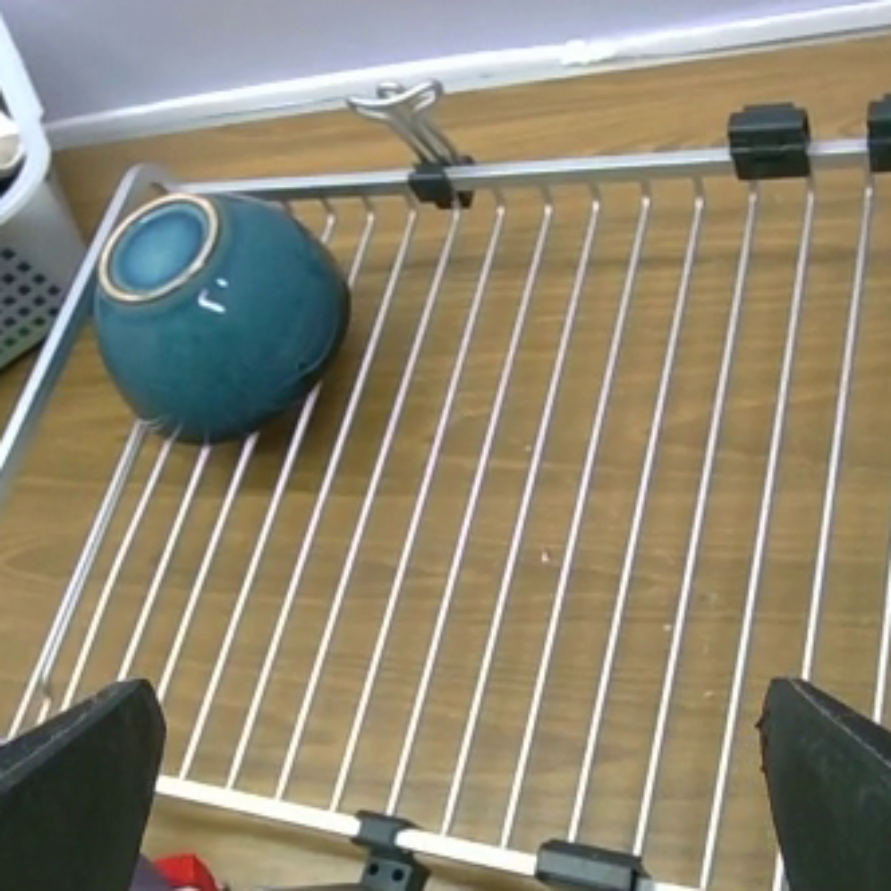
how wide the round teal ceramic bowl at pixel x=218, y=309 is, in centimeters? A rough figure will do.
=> Approximately 11 centimeters.
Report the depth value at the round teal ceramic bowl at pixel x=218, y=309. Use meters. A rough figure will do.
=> Approximately 0.45 meters.
